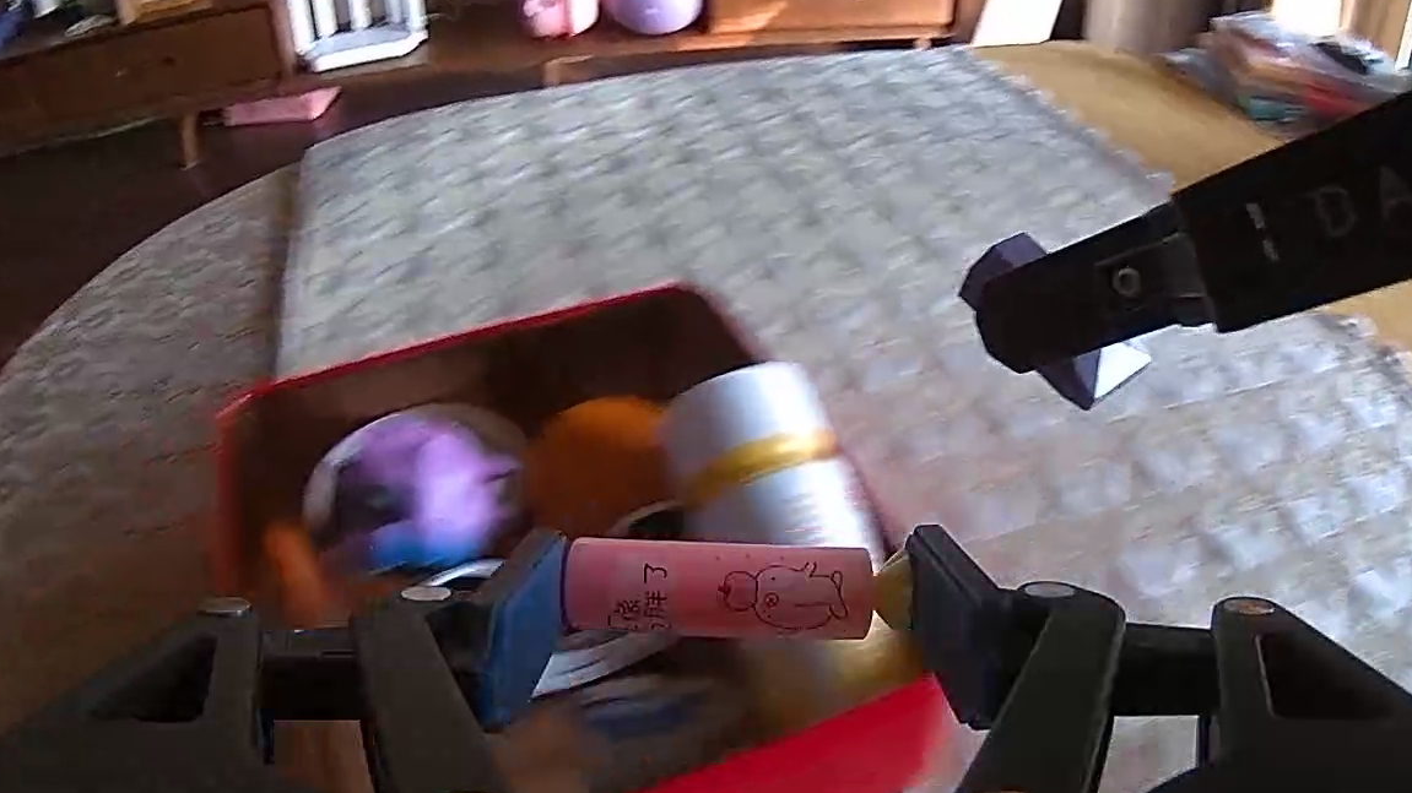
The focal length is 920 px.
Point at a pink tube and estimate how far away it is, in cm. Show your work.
Location: (717, 592)
Endpoints: (715, 637), (719, 543)
Size in pixels = sqrt((719 - 715)**2 + (637 - 543)**2) = 94 px
True size ~ 1.5 cm
Distance = focal length * true size / size in pixels = 920 * 1.5 / 94 = 14.7 cm
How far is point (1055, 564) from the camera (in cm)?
30.8
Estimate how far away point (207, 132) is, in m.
1.724
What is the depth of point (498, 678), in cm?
10.0
